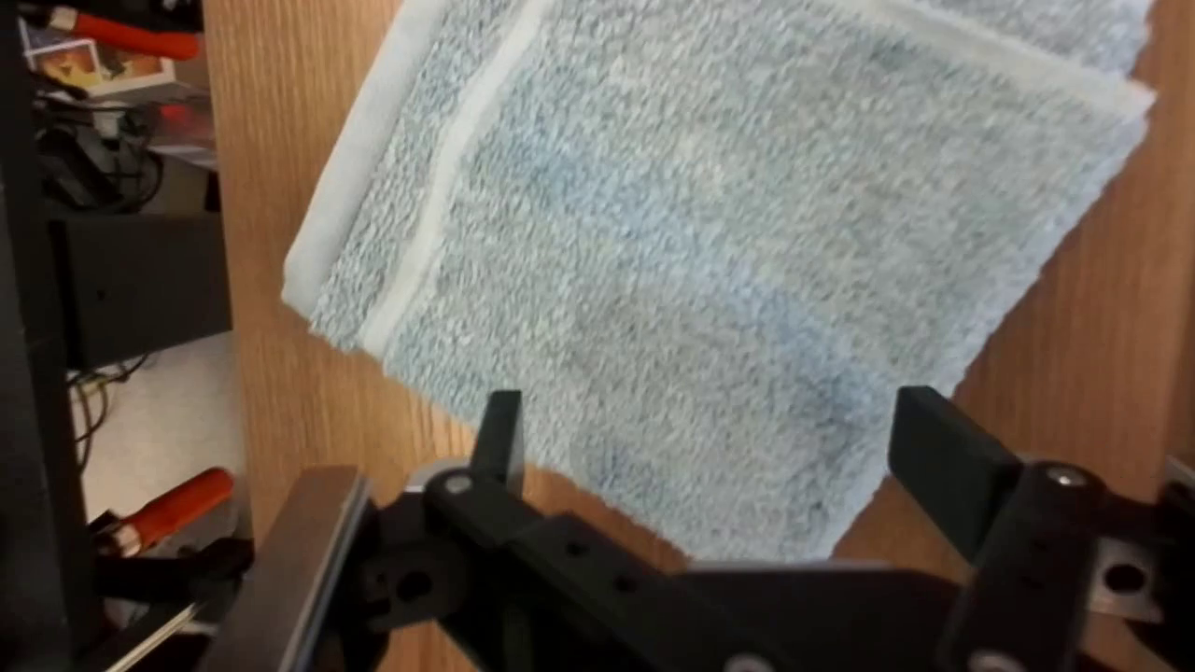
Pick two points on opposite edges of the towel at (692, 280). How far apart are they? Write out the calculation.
Real size ≈ 21.6 cm
Edge pixels: (284, 280), (1035, 280)
Size in the image = 1035 - 284 = 751 px
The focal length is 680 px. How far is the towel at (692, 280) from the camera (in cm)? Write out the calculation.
Depth = focal length * real size / size in the image = 680 * 21.6 / 751 = 19.6 cm
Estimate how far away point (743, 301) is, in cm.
19.4
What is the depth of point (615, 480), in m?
0.213
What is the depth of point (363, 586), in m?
0.100
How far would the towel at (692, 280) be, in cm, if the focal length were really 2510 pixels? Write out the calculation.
Depth = focal length * real size / size in the image = 2510 * 21.6 / 751 = 72.2 cm
